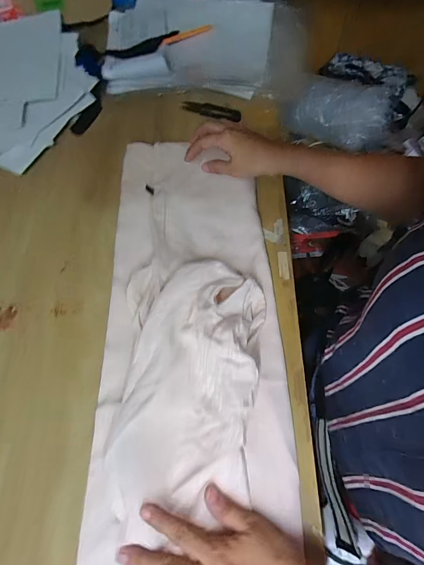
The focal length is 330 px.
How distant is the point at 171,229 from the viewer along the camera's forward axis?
43.2 cm

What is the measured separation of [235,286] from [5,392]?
10.90 inches

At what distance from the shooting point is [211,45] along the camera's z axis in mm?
587

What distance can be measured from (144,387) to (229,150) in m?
0.278

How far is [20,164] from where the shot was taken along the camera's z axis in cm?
53.7

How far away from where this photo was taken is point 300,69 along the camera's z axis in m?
0.660

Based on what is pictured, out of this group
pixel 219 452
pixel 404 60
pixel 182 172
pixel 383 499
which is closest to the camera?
pixel 383 499

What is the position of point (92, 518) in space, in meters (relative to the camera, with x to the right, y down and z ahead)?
(-0.107, 0.214, 0.333)

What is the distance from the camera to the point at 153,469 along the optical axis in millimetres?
323

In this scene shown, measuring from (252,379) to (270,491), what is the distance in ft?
0.333

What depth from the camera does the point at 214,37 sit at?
58.4 centimetres

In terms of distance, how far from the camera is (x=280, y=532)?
0.300 meters

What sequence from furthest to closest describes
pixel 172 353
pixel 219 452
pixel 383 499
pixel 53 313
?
pixel 53 313 > pixel 172 353 > pixel 219 452 > pixel 383 499

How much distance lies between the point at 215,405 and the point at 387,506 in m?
0.158

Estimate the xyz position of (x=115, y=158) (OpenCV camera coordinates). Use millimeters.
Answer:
(-157, -208, 554)

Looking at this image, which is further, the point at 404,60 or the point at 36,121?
the point at 404,60

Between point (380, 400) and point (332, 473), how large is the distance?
177 millimetres

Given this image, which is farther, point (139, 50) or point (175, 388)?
point (139, 50)

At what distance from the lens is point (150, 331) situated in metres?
0.360

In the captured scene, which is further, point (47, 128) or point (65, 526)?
point (47, 128)

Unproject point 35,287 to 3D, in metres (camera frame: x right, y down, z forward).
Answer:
(-0.220, 0.004, 0.443)

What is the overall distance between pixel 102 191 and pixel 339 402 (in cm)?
46.7

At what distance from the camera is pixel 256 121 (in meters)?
0.500
